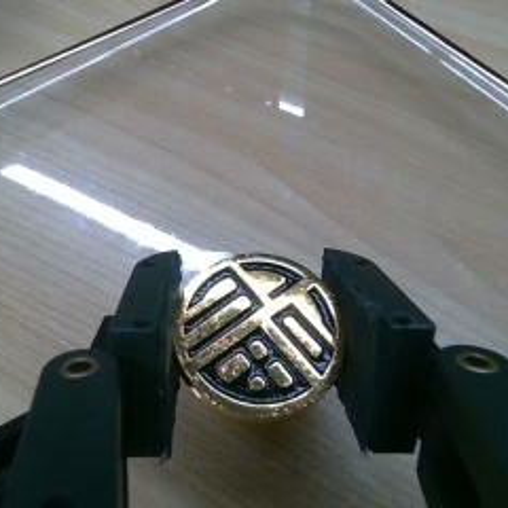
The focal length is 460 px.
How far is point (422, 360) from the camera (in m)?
0.07
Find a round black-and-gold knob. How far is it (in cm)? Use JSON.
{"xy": [259, 346], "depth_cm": 7.3}
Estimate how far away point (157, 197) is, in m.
0.15
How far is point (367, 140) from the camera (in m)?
0.16
